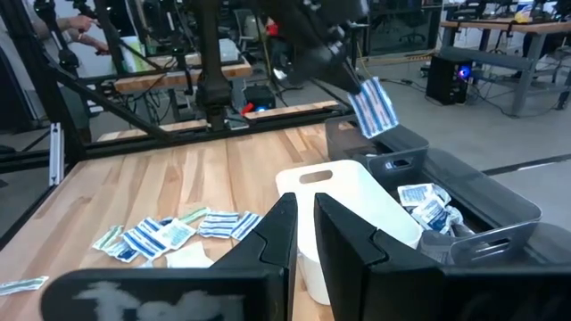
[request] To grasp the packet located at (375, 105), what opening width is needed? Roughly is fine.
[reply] 5 centimetres.
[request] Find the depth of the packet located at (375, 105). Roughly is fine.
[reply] 41 centimetres.
